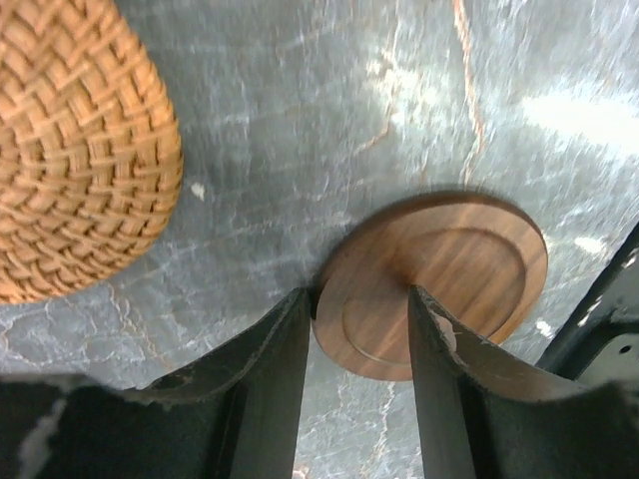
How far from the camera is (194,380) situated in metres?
0.075

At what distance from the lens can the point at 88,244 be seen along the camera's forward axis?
12.1 cm

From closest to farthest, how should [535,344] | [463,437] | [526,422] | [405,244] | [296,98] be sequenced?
[526,422]
[463,437]
[296,98]
[405,244]
[535,344]

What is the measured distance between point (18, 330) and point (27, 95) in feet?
0.268

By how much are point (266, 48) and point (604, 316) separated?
0.185 m

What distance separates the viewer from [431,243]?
0.141 meters

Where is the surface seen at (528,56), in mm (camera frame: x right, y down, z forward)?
(57, -50, 111)

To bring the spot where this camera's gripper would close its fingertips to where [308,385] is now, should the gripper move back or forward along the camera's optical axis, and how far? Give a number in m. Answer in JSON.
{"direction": "forward", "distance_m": 0.035}

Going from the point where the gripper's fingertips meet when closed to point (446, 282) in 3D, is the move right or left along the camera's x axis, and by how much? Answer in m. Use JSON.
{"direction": "right", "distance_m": 0.033}

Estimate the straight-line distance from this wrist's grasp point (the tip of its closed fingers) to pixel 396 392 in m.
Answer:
0.076

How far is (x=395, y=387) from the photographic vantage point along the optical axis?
19.6 cm

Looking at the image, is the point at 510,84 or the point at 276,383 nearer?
the point at 276,383

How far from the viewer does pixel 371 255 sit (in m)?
0.141

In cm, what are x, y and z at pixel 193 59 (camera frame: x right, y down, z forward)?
(-2.9, -4.2, 10.3)

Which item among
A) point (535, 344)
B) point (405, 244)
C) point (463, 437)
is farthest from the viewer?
point (535, 344)

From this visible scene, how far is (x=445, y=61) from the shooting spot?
0.110 meters

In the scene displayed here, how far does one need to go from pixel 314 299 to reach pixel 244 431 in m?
0.088

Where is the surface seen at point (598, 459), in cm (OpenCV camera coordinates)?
(2.4, 1.9, 3.4)

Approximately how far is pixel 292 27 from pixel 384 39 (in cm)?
2.3

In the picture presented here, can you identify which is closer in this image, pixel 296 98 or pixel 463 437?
pixel 463 437

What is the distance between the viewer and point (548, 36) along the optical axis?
4.28 inches

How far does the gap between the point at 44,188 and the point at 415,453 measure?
0.723ft

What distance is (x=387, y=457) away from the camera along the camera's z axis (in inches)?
9.22

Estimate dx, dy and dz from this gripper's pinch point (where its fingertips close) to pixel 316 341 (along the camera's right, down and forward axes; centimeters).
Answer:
(-1.4, 2.1, 2.0)

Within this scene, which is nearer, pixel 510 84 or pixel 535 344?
pixel 510 84

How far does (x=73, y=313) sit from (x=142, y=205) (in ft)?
0.168

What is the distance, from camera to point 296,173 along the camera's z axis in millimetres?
123
